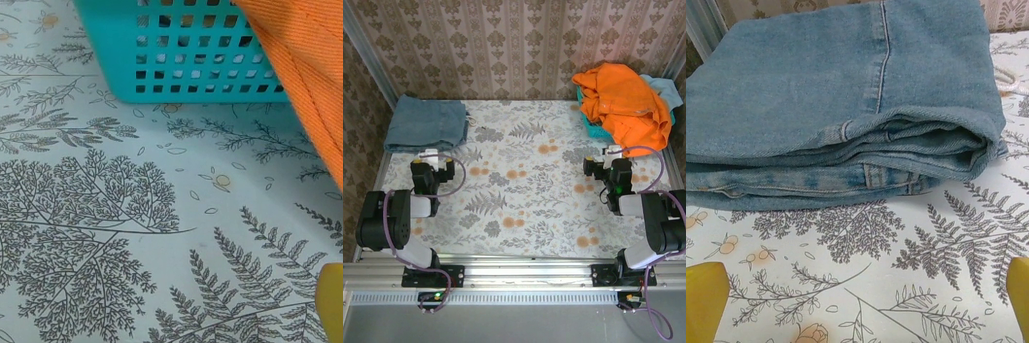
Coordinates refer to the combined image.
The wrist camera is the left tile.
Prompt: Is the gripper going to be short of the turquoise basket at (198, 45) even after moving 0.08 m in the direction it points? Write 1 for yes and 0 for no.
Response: 1

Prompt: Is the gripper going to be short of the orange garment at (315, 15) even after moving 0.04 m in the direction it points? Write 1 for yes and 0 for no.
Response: 1

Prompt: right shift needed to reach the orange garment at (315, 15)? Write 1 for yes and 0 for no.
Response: 1

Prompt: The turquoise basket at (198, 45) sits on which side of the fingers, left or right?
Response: Pretty sure it's right.

